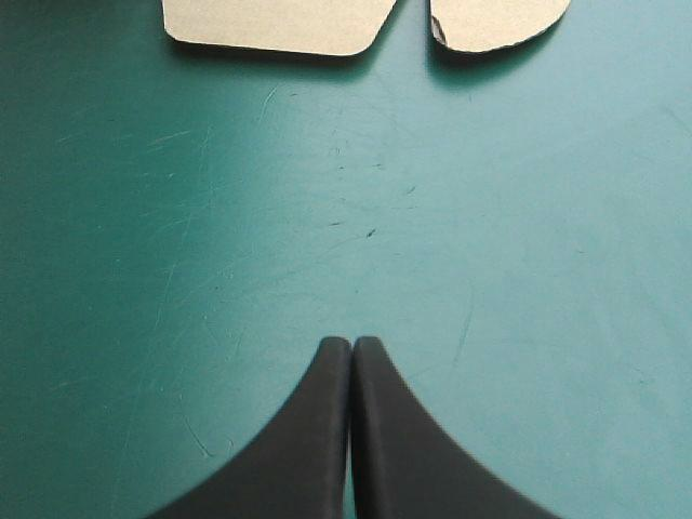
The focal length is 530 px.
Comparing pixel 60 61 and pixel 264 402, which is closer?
pixel 264 402

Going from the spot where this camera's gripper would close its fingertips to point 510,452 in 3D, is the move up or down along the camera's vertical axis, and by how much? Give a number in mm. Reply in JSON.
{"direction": "down", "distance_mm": 57}

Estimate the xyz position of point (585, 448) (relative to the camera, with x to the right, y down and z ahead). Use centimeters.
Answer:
(9.9, 8.8, 22.2)

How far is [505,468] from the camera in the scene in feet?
0.71

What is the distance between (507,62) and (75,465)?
0.981ft

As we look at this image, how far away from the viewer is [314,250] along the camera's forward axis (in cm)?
26.0

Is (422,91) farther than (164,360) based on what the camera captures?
Yes

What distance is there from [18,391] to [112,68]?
0.18m

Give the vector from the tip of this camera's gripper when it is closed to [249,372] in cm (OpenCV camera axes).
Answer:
(-4.3, 2.8, 11.1)

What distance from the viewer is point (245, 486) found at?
6.5 centimetres

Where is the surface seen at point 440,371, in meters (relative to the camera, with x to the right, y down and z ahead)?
(0.042, 0.060, 0.235)

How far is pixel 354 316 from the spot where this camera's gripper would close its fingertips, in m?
0.12

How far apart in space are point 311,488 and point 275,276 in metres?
0.19

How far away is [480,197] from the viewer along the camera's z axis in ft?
0.90

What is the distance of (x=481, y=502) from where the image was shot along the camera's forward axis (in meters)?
0.06

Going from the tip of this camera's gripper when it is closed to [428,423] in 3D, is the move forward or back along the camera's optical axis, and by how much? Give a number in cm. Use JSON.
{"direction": "back", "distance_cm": 3.8}

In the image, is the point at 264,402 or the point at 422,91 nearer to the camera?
the point at 264,402

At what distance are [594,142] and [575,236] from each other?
0.06 m

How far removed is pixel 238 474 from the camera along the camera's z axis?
6.8 cm

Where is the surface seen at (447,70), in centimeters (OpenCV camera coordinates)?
(6.0, -9.6, 31.3)

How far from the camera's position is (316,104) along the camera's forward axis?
0.987 ft

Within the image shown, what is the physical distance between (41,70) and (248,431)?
0.775 ft

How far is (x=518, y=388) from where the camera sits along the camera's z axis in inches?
9.13

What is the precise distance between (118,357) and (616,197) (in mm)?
253

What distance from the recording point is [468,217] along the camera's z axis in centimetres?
27.0
